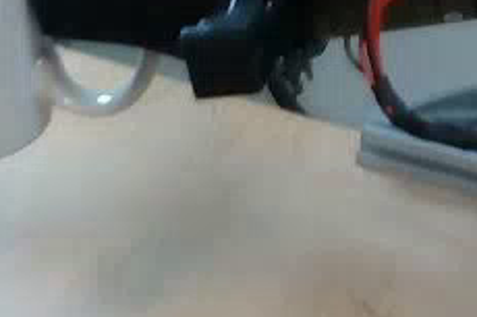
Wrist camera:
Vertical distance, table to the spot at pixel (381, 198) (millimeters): 0
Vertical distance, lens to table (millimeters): 299
